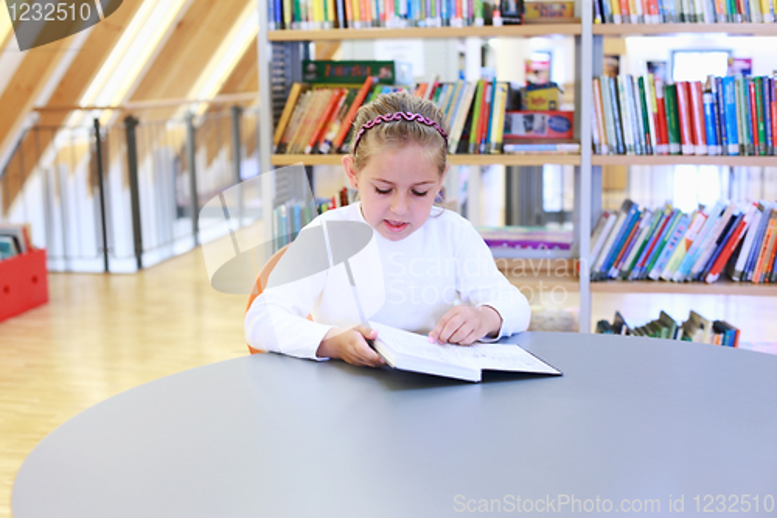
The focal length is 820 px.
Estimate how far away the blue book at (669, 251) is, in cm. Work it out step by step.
Opposite edges: (687, 214), (652, 279)
Real size: about 22.5 cm
Size in the image = sqrt((687 - 652)^2 + (279 - 214)^2) = 74 px
Depth = focal length * real size / size in the image = 820 * 22.5 / 74 = 249.3 cm
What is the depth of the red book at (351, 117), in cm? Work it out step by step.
Opposite edges: (371, 76), (334, 148)
Real size: about 25.6 cm
Size in the image = sqrt((371 - 334)^2 + (148 - 76)^2) = 81 px
Depth = focal length * real size / size in the image = 820 * 25.6 / 81 = 259.2 cm
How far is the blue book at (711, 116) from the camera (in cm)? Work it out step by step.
Opposite edges: (707, 77), (715, 154)
Real size: about 22.9 cm
Size in the image = sqrt((715 - 707)^2 + (154 - 77)^2) = 77 px
Depth = focal length * real size / size in the image = 820 * 22.9 / 77 = 243.9 cm
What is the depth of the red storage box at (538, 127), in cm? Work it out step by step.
Opposite edges: (504, 125), (574, 125)
Real size: about 22.1 cm
Size in the image = 574 - 504 = 70 px
Depth = focal length * real size / size in the image = 820 * 22.1 / 70 = 258.9 cm
